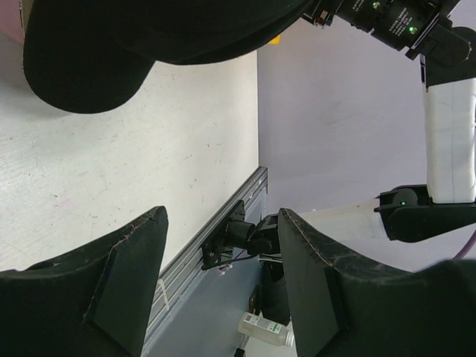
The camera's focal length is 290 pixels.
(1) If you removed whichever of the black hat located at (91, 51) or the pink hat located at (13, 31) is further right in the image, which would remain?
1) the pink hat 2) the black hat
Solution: 1) the pink hat
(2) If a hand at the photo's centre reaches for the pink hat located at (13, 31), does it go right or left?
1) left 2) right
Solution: 1) left
